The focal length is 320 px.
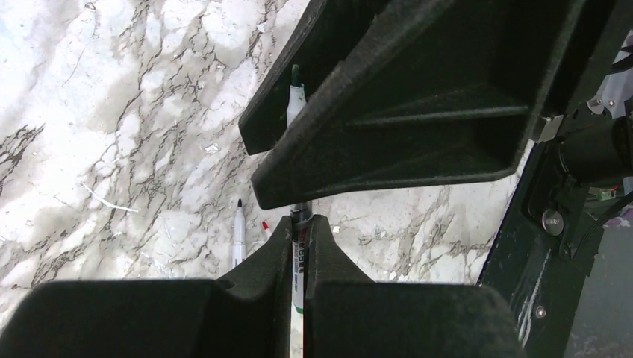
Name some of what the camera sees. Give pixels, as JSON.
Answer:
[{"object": "silvery pen", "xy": [298, 257]}]

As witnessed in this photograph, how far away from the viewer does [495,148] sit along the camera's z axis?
99 millimetres

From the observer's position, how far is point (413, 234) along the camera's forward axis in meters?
0.30

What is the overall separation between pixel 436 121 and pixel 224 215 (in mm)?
201

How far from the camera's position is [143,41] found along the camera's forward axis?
0.846 ft

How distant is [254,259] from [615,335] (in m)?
0.46

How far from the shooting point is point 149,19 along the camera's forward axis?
0.26 m

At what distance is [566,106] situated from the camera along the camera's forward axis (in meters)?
0.09

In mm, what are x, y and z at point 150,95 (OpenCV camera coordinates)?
(-133, -69, 252)

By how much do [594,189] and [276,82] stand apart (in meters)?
0.43

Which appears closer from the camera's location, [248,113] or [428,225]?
[248,113]

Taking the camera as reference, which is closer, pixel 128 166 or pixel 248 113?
pixel 248 113

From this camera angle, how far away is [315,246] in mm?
104

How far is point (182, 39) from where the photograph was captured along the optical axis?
0.878ft

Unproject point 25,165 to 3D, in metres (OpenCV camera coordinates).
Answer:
(-0.202, -0.012, 0.220)

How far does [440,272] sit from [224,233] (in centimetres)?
20.2

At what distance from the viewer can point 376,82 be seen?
8.3cm

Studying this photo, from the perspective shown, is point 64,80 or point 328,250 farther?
point 64,80
